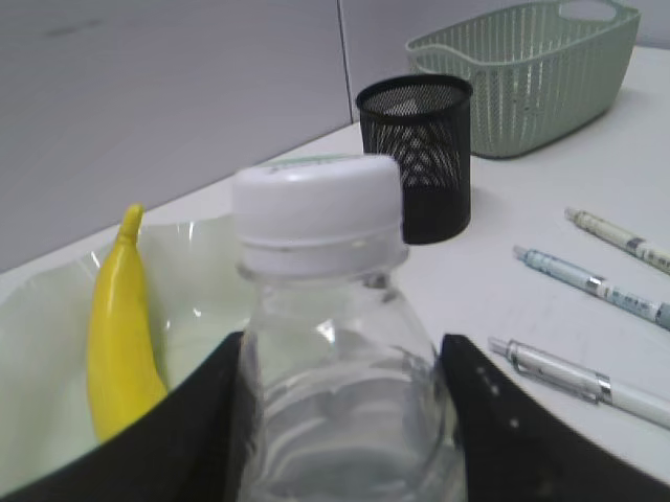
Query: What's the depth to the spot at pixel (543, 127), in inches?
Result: 18.0 in.
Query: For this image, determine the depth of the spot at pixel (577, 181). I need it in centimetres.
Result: I'd estimate 42.2 cm.
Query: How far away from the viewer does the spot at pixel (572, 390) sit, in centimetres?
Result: About 25.7 cm.
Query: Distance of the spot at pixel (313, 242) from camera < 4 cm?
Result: no
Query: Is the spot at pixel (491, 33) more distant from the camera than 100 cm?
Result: no
